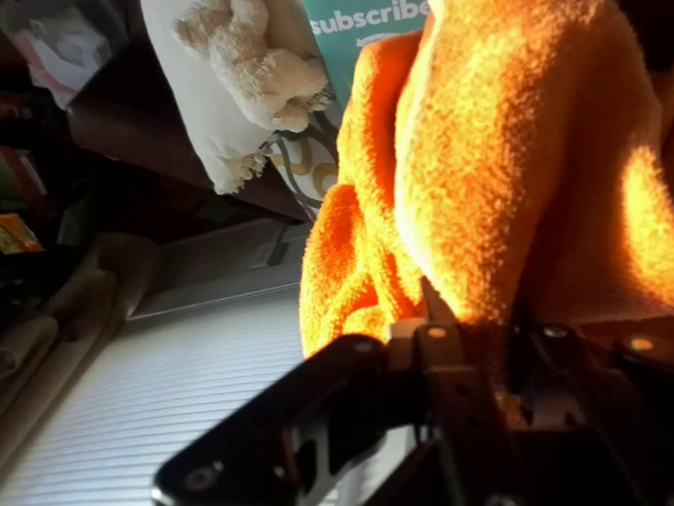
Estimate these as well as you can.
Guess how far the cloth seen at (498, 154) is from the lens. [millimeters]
134
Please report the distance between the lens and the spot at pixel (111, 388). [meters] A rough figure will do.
1.28
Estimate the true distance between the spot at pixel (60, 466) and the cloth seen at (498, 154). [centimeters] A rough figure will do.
126
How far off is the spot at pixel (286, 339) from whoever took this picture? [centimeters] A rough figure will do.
120
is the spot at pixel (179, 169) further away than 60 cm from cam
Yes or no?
Yes
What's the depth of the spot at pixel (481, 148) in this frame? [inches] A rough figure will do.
5
